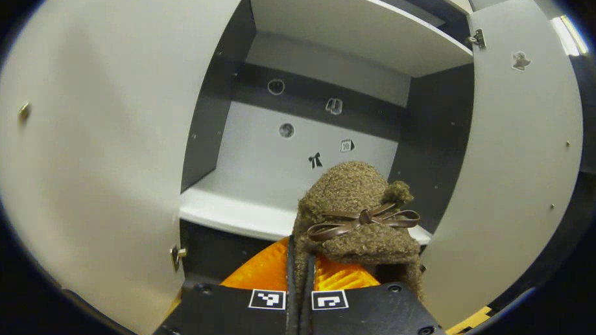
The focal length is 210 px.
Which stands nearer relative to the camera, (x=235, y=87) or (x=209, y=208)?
(x=209, y=208)

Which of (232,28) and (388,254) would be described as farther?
(232,28)

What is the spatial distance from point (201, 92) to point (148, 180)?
0.158m

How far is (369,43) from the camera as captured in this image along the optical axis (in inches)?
13.65

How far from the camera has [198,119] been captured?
0.929 feet

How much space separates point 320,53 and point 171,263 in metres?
0.582

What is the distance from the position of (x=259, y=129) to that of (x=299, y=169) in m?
0.153

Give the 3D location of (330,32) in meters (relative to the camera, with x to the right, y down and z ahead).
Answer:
(0.066, -0.320, 0.343)

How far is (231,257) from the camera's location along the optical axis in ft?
1.387

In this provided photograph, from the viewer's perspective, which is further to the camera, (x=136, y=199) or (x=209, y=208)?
(x=209, y=208)

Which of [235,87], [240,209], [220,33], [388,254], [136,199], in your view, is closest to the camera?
[388,254]

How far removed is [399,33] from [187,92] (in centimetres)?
37.4

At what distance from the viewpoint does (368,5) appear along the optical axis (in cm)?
21.8

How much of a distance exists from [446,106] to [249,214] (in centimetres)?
44.6

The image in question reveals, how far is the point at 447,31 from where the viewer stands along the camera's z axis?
0.270 meters

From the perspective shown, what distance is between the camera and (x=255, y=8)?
289 mm

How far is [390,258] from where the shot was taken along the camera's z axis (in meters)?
0.094

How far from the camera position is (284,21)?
1.097 feet

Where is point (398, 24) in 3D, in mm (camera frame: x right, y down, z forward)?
(174, -275, 245)

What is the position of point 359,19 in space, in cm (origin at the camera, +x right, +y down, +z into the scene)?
(10.8, -29.5, 26.7)

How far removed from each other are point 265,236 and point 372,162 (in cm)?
37.9

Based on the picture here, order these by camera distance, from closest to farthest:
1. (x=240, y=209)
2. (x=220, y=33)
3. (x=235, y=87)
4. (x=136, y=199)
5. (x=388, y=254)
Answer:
(x=388, y=254) → (x=136, y=199) → (x=220, y=33) → (x=240, y=209) → (x=235, y=87)

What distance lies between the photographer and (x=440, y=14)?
247mm
